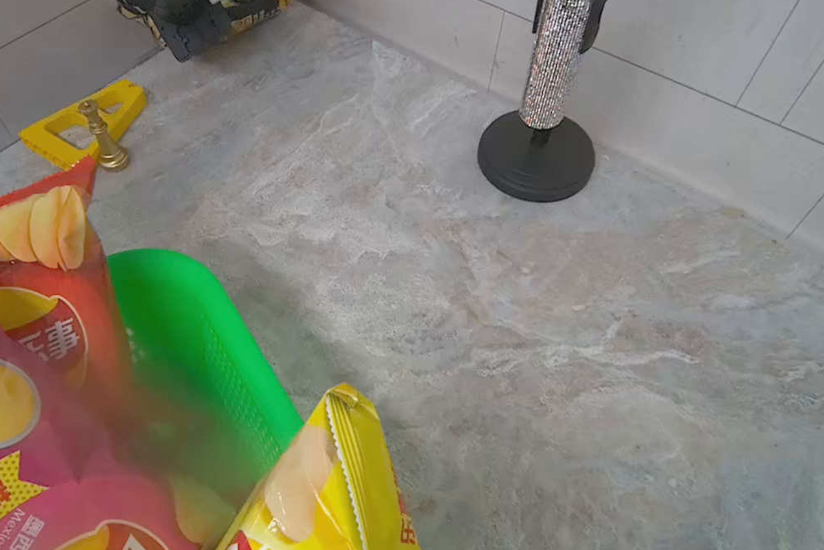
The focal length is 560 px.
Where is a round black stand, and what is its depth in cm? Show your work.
Pixel: (537, 164)
Edge pixels: (478, 149), (593, 167)
Size in pixels = √((593 − 478)² + (167 − 149)²) = 116 px
Actual size ≈ 11.1 cm
Depth = focal length × actual size / size in pixels = 560 × 11.1 / 116 = 53.6 cm
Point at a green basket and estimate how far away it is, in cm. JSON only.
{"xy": [189, 333], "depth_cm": 40.7}
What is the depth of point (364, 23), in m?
0.707
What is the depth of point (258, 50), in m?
0.701
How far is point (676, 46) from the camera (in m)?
0.484
